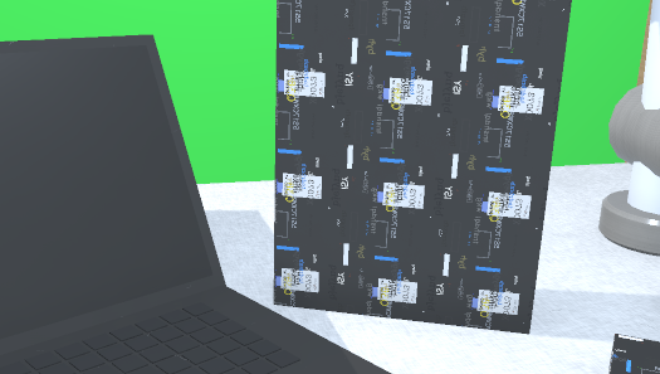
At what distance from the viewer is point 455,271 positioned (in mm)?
571

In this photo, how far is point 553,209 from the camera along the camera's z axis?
2.827ft

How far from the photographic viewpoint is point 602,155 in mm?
1122

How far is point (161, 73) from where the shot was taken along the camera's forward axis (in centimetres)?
62.3

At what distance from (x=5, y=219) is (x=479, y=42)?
0.332 metres

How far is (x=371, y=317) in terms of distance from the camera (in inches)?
23.31

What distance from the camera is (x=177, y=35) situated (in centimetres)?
90.7

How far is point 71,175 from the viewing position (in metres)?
0.557

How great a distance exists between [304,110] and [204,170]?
16.67 inches

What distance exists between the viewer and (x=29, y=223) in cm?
53.1

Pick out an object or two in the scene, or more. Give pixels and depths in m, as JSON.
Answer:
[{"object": "box", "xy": [416, 127], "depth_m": 0.547}, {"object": "laptop", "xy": [59, 304], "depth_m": 0.531}]

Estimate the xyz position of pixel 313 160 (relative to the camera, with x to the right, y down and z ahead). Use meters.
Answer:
(-0.012, -0.019, 0.569)

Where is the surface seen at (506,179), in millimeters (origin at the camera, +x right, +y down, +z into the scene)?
(123, -5, 544)
